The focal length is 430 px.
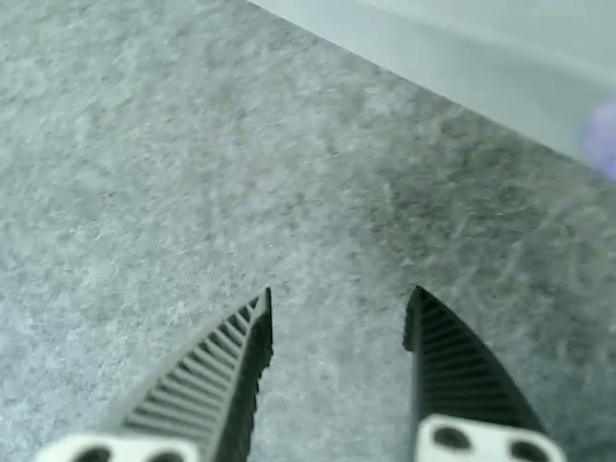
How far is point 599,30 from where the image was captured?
182 millimetres

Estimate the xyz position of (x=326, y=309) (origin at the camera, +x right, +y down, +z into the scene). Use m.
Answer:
(0.009, 0.035, 0.198)

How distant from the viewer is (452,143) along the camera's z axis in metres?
0.193

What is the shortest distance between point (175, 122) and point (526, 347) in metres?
0.192

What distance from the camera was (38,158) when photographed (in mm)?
233

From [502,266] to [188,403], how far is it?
150mm

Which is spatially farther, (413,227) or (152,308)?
(152,308)

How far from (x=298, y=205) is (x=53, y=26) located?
0.172 meters

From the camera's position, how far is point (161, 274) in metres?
0.215

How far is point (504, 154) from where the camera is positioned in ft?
0.619

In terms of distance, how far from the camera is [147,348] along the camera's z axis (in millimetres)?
214

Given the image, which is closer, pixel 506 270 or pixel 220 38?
pixel 506 270

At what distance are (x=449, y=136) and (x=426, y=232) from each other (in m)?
0.044

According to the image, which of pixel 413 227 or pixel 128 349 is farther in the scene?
pixel 128 349

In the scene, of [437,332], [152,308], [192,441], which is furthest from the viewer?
[152,308]

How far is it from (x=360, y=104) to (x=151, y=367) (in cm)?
16.1

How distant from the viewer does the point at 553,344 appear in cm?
18.0

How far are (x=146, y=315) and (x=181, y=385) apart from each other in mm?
141

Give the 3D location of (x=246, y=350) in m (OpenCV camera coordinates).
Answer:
(-0.013, 0.026, 0.095)

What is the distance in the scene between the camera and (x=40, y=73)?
23.7 centimetres

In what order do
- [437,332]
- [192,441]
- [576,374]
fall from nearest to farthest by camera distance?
[192,441]
[437,332]
[576,374]

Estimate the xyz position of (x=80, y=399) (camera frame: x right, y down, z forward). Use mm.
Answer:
(-113, 84, 219)

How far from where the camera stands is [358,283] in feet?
0.644
